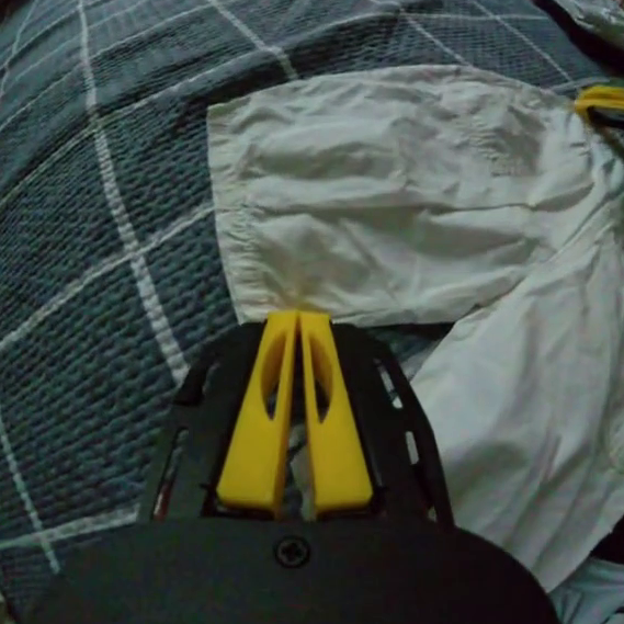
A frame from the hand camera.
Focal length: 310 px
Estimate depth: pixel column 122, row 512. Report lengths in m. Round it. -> 0.17 m
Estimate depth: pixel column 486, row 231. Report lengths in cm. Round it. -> 21 cm
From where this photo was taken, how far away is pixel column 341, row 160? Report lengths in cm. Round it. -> 23 cm
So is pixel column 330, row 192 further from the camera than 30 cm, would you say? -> no
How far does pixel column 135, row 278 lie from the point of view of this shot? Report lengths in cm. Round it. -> 21 cm
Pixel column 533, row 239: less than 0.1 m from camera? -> no
